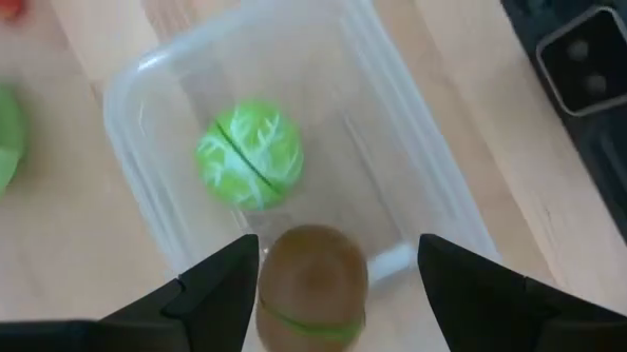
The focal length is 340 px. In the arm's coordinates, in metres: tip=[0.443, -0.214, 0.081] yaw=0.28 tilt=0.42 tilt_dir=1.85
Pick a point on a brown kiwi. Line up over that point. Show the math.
Brown kiwi: pixel (310, 293)
Going straight down, the gripper lands at: (329, 238)
Gap right in the image ≈ -0.010 m
Gap up in the image ≈ -0.021 m
Image right, in the arm's axes = (cos(yaw), sin(yaw)) = (cos(0.28), sin(0.28)) = (0.961, 0.276)
Image up, in the arm's axes = (-sin(yaw), cos(yaw)) = (-0.276, 0.961)
Move = gap right × image right + gap up × image up = -0.010 × (0.961, 0.276) + (-0.021) × (-0.276, 0.961) = (-0.004, -0.023) m
Target = tip + move = (0.443, -0.214) + (-0.004, -0.023) = (0.439, -0.237) m
Distance to move = √((-0.004)² + (-0.023)²) = 0.023 m
Lined up already (within 0.02 m)? 0.023 ≥ 0.02, so no
